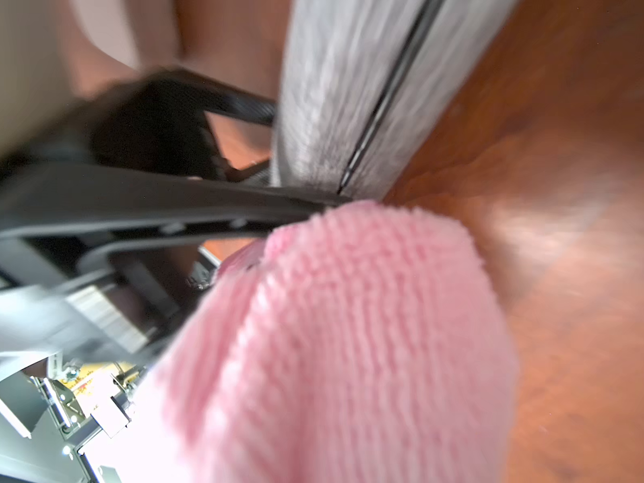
Operator: Pixel (248, 114) nearer to the lens than the case at (337, 105)?
Robot: no
Operator: From this vantage point, how far off is pixel (603, 170)?
Robot: Approximately 7.7 centimetres.
Operator: I want the one farther from the camera, pixel (528, 188) or pixel (562, 413).
Robot: That would be pixel (562, 413).
Operator: Which is farther away in this picture, pixel (630, 81) or pixel (459, 105)?
Robot: Farther: pixel (459, 105)
Operator: What's the distance to pixel (507, 83) from the camera position?
Robot: Approximately 8.0 centimetres.
